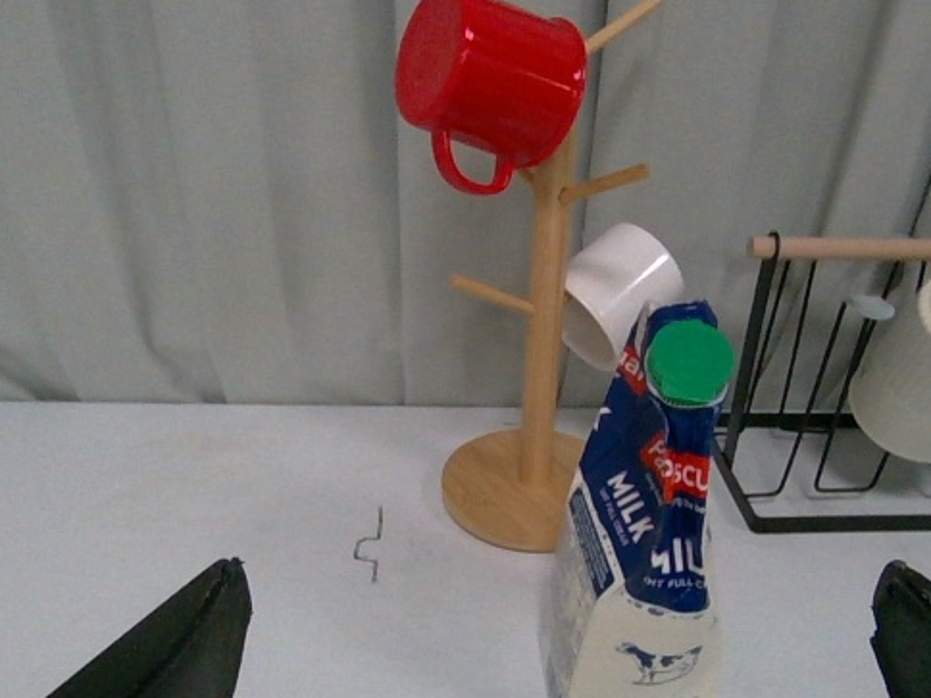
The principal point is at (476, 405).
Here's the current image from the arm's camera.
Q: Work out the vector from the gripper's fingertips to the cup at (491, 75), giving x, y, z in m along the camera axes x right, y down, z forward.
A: (-0.002, -0.172, 0.248)
